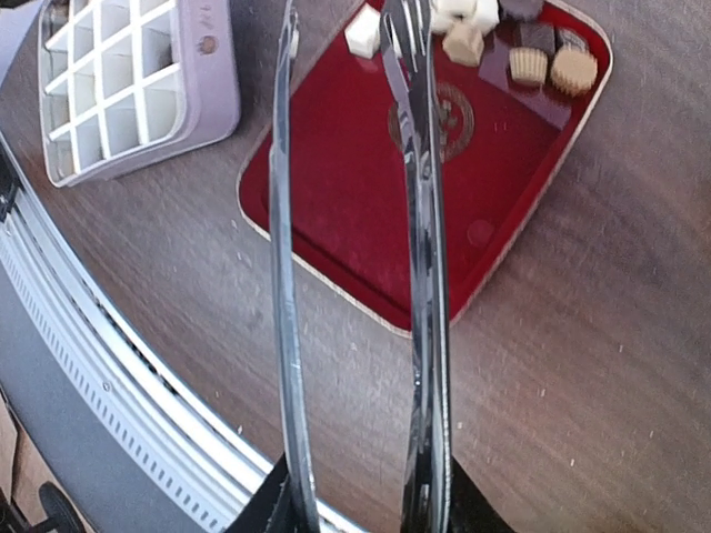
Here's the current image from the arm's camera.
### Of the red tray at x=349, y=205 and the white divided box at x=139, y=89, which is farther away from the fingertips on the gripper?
the white divided box

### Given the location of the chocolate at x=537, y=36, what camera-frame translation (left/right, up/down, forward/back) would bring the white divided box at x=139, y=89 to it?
right 0.256 m, then up 0.030 m, then back 0.009 m

